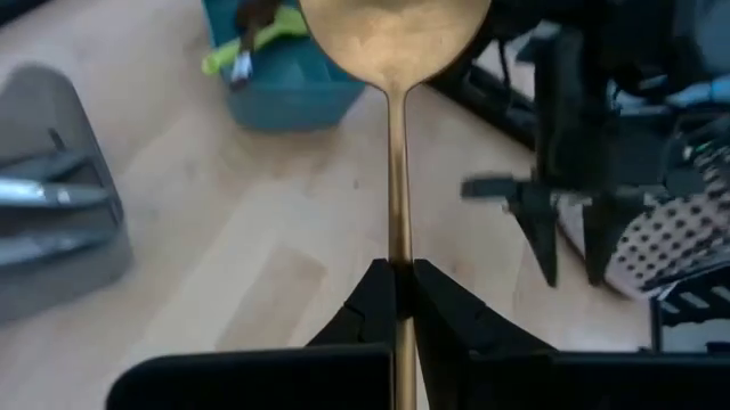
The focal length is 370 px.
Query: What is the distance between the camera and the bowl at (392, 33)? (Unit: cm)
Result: 11.7 centimetres
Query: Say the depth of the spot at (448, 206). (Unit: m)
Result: 0.402 metres
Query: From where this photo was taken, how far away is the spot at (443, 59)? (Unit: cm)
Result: 11.5 centimetres
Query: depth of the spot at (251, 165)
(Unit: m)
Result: 0.343 metres
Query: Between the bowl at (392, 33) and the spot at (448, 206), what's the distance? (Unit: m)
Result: 0.301 metres
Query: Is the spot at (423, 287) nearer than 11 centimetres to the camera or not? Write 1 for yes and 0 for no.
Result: 1
